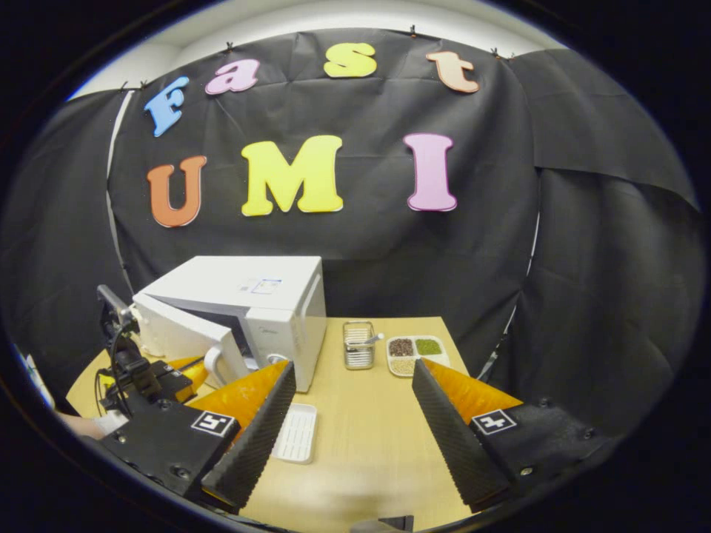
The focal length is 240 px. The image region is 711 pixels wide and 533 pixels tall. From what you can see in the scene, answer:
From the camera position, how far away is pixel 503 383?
874 mm

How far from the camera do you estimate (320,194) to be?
76.1 centimetres

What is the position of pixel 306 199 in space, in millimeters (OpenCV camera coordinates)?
(-166, -261, 770)

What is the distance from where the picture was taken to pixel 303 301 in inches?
17.95

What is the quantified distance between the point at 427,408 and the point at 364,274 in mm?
733

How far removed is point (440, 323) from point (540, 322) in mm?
439

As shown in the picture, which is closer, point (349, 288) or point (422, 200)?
point (422, 200)

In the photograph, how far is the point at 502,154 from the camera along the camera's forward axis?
635 millimetres

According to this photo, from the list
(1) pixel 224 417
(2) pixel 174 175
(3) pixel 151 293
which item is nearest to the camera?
(1) pixel 224 417

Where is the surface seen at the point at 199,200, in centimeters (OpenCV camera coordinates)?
(-59.2, -29.1, 73.2)

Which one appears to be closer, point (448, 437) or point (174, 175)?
point (448, 437)

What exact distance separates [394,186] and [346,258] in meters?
0.323

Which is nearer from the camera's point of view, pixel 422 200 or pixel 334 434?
pixel 334 434

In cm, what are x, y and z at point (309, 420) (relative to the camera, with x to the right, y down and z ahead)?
(-8.7, 34.7, 36.9)

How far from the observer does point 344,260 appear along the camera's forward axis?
0.821 meters

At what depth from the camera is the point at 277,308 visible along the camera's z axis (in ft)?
1.287

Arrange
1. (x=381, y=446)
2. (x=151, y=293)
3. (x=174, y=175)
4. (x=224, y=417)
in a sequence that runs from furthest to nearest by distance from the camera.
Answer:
(x=174, y=175) → (x=151, y=293) → (x=381, y=446) → (x=224, y=417)

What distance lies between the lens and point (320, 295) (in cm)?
62.7

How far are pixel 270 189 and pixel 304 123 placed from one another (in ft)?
0.977

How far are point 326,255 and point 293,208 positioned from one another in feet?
0.720

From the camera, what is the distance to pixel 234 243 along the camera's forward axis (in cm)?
81.1

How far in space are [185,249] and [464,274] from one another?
3.634ft

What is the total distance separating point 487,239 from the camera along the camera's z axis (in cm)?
75.3
